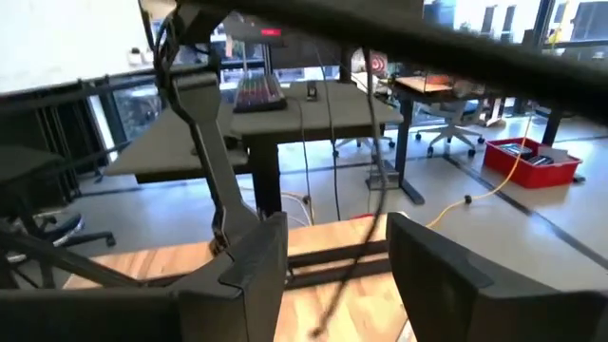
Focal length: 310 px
The offset in depth of the point at 427,162 relative to the point at 576,267 is 119cm.
The offset in depth of the point at 477,144 relative to the point at 192,45 is 261cm.
The offset in depth of the point at 327,179 relative to the point at 409,214 is 49cm.
The scene depth at the point at 284,197 is 235cm.
